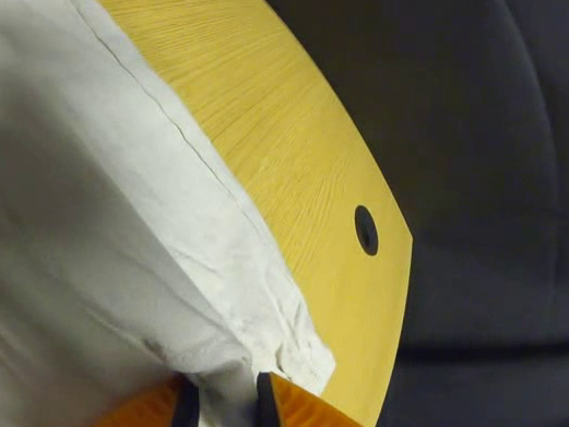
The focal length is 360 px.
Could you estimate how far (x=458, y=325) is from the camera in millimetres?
492

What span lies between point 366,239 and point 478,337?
0.310m

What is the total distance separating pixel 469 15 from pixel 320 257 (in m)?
0.386

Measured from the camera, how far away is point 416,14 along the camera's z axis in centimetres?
35.6

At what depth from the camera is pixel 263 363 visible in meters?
0.167

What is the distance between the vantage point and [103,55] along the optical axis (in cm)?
13.5

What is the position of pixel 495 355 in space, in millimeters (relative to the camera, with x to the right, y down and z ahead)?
(354, 249, 449)

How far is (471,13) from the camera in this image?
0.323m

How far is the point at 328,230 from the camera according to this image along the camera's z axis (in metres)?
0.304

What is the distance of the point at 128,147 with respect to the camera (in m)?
0.138

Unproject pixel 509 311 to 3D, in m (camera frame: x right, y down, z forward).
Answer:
(0.372, 0.170, 0.461)

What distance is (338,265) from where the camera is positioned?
0.303 meters

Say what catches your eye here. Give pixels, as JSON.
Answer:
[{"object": "table", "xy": [247, 75]}]
